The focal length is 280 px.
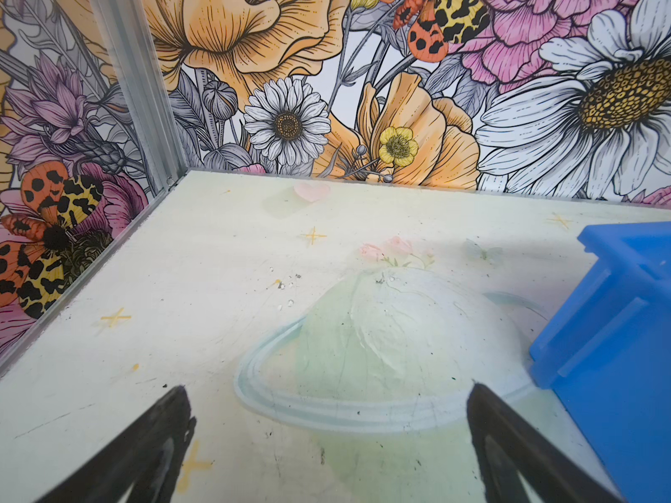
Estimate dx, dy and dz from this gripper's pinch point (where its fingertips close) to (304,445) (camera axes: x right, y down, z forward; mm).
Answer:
(-18, 67, 87)

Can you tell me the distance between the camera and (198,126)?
16.87 inches

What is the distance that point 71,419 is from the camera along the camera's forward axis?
0.603 feet

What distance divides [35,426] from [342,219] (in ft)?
0.99

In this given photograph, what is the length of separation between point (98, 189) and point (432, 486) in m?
0.43

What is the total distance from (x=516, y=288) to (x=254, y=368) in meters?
0.26

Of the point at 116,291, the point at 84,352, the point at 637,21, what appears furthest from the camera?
the point at 637,21

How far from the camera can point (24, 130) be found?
0.828 ft

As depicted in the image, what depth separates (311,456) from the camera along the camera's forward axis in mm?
178

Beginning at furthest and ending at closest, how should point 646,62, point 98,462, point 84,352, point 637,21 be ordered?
point 646,62, point 637,21, point 84,352, point 98,462

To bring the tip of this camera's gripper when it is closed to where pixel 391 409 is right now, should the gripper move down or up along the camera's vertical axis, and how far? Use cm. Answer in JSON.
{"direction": "down", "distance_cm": 5.4}

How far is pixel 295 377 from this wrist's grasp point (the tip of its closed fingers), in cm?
12.6

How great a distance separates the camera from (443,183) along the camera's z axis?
46.1cm

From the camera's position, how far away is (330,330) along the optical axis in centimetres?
24.2

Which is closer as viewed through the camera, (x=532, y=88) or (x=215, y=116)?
(x=532, y=88)

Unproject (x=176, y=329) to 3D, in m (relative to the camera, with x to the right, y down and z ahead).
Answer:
(-0.132, 0.060, 0.235)

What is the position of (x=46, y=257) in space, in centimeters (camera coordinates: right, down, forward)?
(-29.6, 0.6, 28.4)

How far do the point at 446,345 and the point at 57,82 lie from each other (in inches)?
17.39

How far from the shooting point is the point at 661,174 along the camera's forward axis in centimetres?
42.6

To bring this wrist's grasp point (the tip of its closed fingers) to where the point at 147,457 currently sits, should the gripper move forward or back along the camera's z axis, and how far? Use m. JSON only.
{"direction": "back", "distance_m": 0.022}

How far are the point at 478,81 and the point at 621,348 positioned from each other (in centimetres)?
33.0

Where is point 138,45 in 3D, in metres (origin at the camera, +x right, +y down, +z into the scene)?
(-0.253, -0.247, 0.351)

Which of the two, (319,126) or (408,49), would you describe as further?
(319,126)

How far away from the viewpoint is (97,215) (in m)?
0.34

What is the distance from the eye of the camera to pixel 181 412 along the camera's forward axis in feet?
0.29

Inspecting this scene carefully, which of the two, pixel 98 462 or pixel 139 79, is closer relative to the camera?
pixel 98 462
